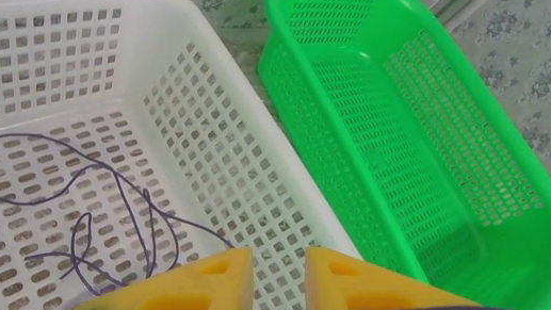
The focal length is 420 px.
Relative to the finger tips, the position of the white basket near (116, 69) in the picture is higher.
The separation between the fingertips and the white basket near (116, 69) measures 28 centimetres.
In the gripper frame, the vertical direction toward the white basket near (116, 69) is down.
